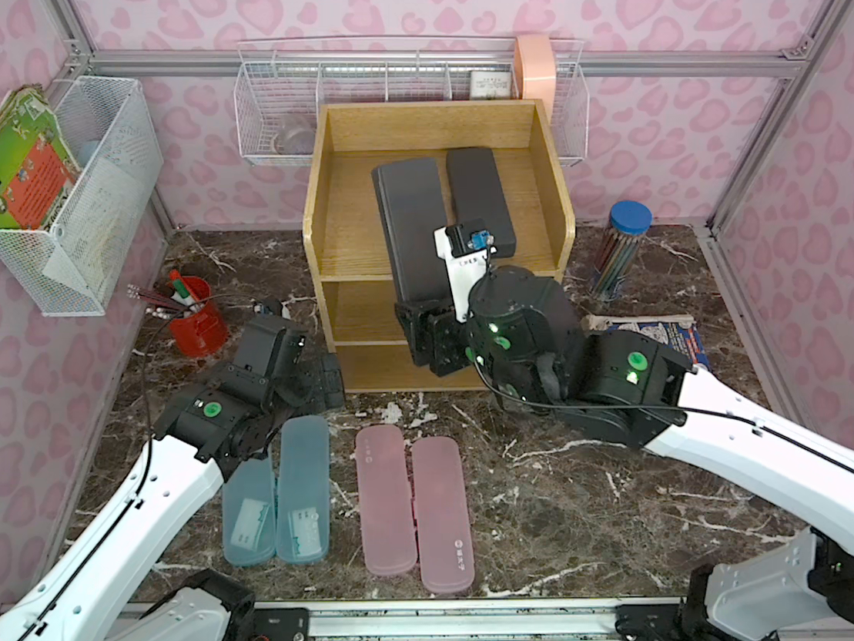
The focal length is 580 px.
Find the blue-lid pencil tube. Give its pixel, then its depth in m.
(631, 220), 0.964 m
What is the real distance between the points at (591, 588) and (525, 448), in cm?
21.0
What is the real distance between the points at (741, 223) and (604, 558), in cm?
76.6
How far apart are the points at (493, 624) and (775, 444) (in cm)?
51.0
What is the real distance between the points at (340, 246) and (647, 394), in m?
0.450
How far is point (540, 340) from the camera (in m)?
0.442
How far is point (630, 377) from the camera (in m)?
0.435
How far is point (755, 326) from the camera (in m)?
1.120
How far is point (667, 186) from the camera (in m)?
1.210
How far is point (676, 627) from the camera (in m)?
0.743
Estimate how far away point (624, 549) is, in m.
0.823
